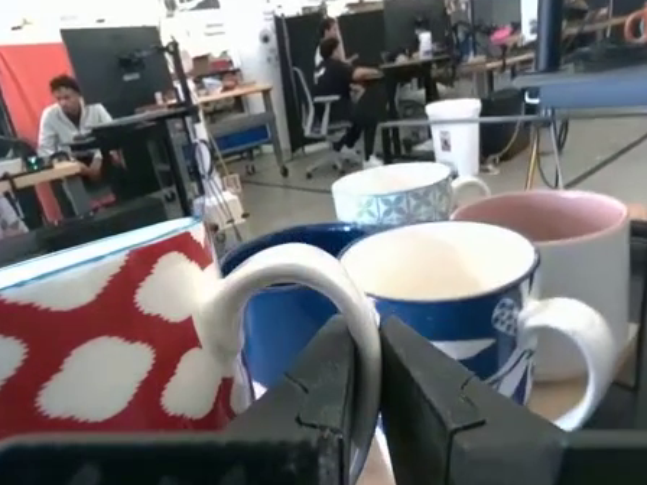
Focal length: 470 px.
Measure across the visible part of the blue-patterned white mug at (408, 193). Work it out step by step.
Actual span: about 10.9 cm
Edge pixels: (334, 201), (485, 185)
Span in the image = sqrt((485 - 334)^2 + (201 - 185)^2) = 152 px
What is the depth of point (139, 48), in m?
2.53
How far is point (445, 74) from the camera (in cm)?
368.4
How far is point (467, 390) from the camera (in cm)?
6.9
